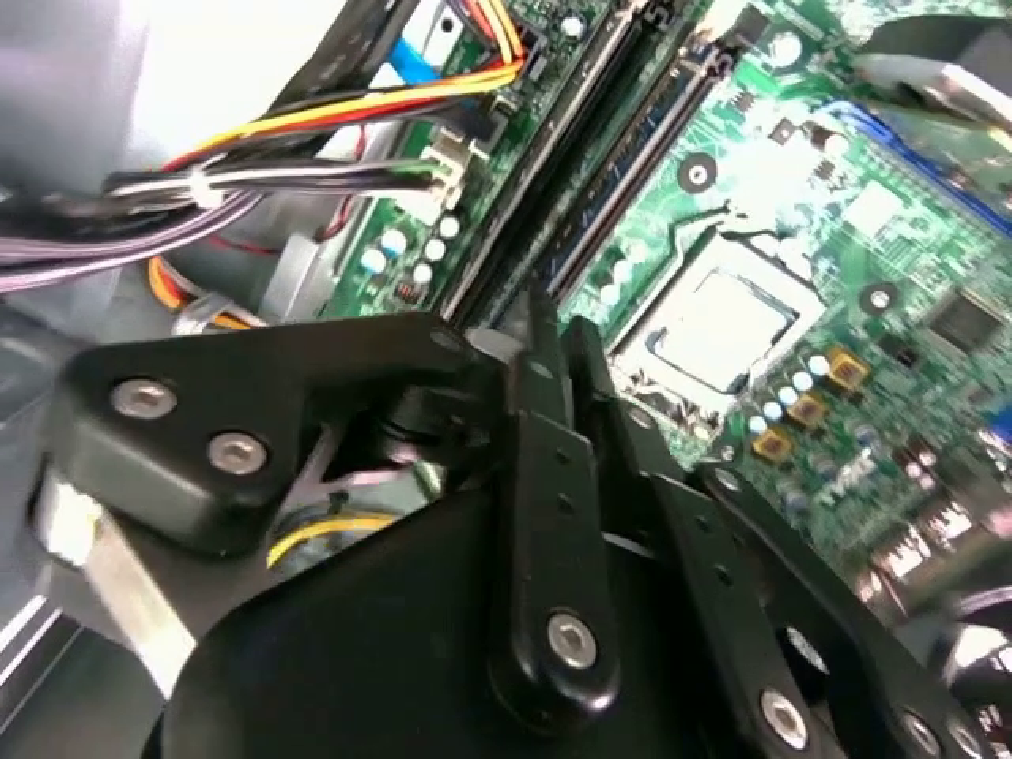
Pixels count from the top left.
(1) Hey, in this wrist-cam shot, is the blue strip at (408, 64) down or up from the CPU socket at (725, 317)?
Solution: up
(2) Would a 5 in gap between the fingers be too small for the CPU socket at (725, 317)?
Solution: no
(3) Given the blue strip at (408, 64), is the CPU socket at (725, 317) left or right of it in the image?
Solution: right
